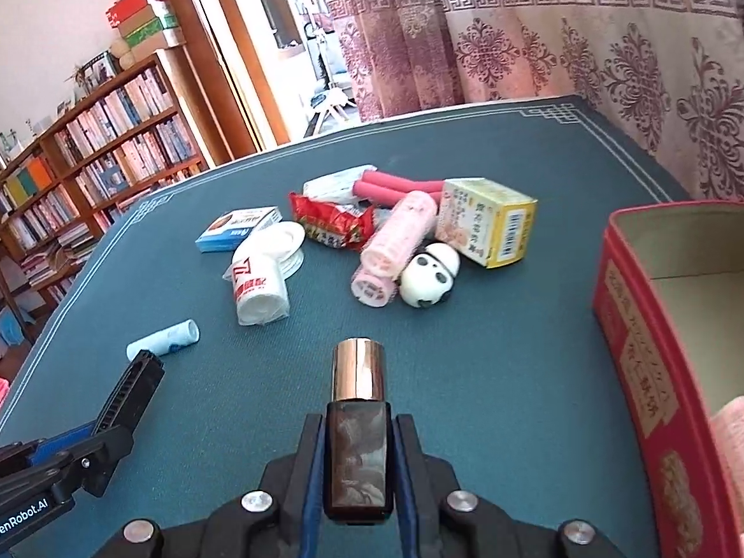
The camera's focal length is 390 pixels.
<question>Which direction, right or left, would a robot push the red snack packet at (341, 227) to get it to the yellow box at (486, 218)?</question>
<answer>right</answer>
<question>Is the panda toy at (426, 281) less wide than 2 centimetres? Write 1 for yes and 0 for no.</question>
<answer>0</answer>
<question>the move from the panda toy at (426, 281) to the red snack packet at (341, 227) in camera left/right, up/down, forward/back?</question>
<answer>left: 5.5 centimetres, then up: 5.3 centimetres, then forward: 7.4 centimetres</answer>
